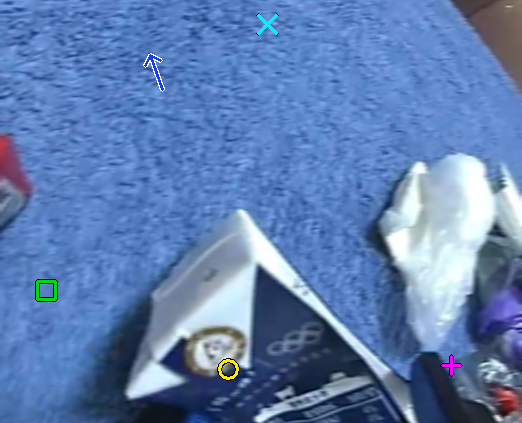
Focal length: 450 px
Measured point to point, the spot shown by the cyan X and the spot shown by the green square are 145 mm apart.
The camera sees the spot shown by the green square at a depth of 109 mm.
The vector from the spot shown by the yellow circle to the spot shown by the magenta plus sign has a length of 142 mm.
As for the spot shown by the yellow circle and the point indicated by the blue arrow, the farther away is the point indicated by the blue arrow.
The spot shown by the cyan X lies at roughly 190 mm from the camera.
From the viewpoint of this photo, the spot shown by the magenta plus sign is 190 mm away.
